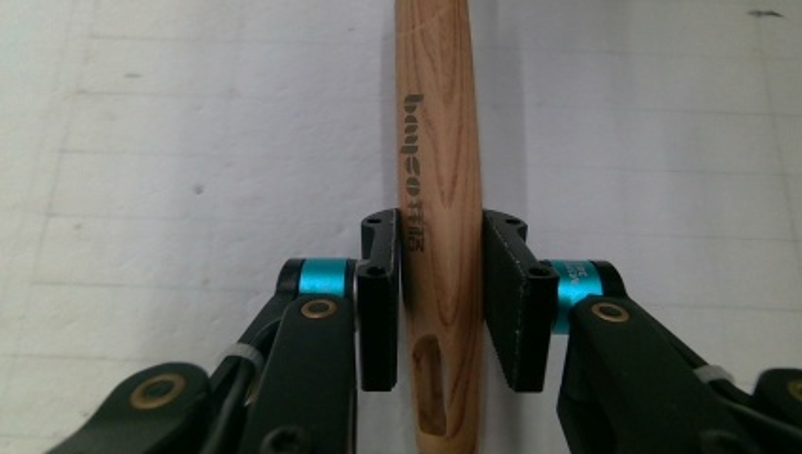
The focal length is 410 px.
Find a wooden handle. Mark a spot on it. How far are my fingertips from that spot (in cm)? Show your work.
Where the fingertips would meet: pixel (436, 253), depth ~ 11.4 cm
Wooden handle: pixel (437, 137), depth ~ 8.8 cm
Forward = object depth - fingertip depth = 8.8 - 11.4 = -2.6 cm
Right of the fingertips ~ -0.2 cm
Down from the fingertips ~ -2.7 cm
Distance = sqrt(forward**2 + right**2 + down**2) = sqrt((-2.6)**2 + (-0.2)**2 + (-2.7)**2) = 3.8 cm
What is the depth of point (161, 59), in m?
0.130
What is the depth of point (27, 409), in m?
0.108
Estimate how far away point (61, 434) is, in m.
0.107
